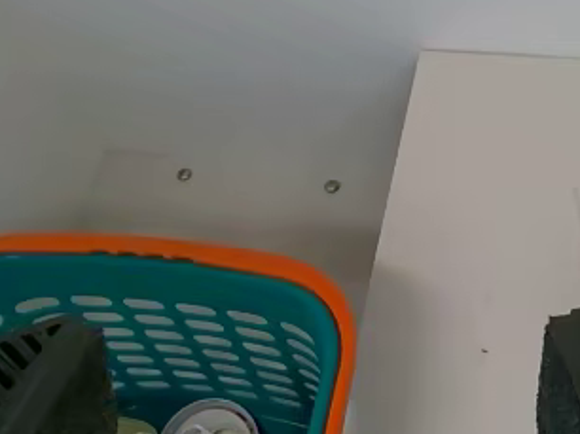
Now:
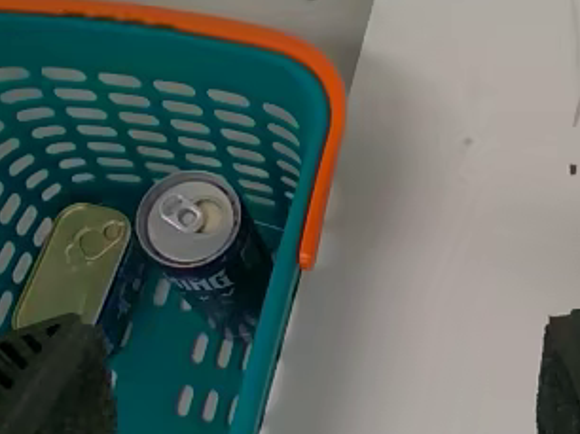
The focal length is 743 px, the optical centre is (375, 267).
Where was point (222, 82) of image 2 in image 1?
[240, 305]
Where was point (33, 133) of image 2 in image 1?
hidden
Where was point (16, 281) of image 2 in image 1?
out of view
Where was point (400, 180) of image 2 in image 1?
[418, 396]
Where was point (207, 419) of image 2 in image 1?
out of view
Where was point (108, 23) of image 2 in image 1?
[130, 258]
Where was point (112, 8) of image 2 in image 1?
[134, 244]
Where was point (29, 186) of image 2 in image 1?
hidden
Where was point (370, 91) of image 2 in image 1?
[384, 304]
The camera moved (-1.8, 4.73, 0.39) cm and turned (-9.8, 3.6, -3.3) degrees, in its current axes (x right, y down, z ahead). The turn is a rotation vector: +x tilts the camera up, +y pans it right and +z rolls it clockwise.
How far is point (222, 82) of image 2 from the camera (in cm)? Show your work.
Same point in image 1: (240, 305)
Lens distortion: small
With the camera's turn undone = (240, 305) rotated by (9.8, -3.6, 3.3) degrees = (192, 168)
Disparity in y = 168 - 82 = 86 px
Pixels from centre = 168 - 267 = -99 px
Depth = (focal length * move down - pixels from centre * move ahead) / disparity = (743 * 4.73 - (-99) * 0.39) / 86 = (3514.39 - (-38.61)) / 86 = 3553 / 86 = 41.3 cm
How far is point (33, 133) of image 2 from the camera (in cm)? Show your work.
Same point in image 1: hidden, so can't triangulate
Depth ≈ 47.8 cm
